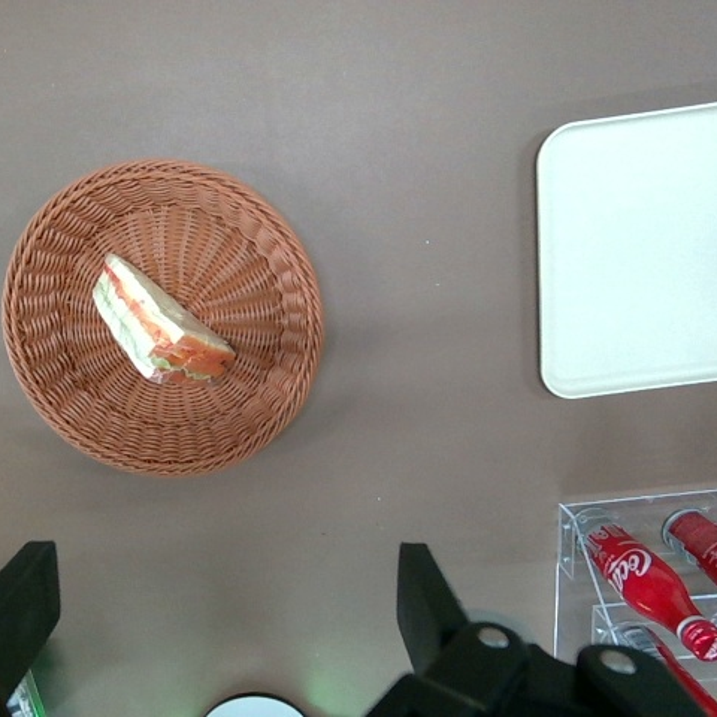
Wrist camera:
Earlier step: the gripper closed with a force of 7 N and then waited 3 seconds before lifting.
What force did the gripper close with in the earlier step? It closed with a force of 7 N.
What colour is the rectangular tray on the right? The tray is white with a slight pale green tint.
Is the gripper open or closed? The gripper is open, with its two black fingers spread apart.
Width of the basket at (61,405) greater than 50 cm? no
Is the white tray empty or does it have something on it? The part of the white tray in view is empty.
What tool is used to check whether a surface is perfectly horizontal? A spirit level.
